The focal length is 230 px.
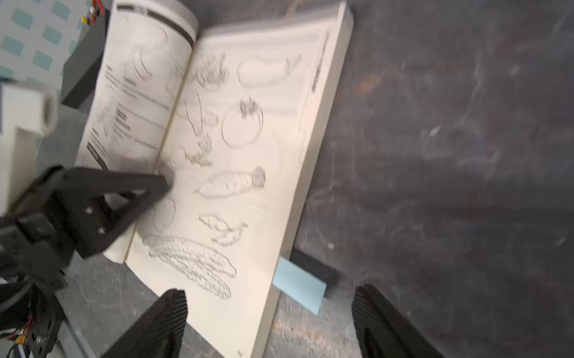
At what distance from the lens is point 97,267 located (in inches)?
11.33

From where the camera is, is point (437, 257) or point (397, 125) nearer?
point (437, 257)

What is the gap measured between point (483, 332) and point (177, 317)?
5.79 inches

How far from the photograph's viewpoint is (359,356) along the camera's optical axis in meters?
0.146

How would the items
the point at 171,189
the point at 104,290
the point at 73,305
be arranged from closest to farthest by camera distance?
the point at 171,189, the point at 104,290, the point at 73,305

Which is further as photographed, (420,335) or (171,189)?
(171,189)

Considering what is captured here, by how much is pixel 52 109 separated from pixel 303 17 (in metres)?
0.215

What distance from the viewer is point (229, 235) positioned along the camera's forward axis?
0.632ft

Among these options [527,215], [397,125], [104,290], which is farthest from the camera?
[104,290]

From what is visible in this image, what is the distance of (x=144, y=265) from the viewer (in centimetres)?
23.0

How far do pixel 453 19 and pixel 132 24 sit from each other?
0.899 feet

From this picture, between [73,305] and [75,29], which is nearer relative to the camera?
[73,305]

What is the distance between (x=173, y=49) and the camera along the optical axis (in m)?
0.232

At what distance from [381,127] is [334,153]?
3.5cm

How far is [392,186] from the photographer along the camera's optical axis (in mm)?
156

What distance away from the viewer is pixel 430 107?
0.509 feet

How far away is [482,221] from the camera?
0.134m

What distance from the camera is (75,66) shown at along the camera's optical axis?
0.396 meters

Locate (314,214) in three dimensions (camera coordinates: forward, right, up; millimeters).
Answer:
(176, 20, -24)

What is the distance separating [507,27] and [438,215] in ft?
0.365

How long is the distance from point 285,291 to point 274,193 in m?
0.065

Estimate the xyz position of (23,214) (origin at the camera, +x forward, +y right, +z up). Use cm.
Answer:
(14.7, -18.3, -2.3)

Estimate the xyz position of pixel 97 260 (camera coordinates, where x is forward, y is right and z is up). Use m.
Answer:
(0.291, -0.253, -0.101)
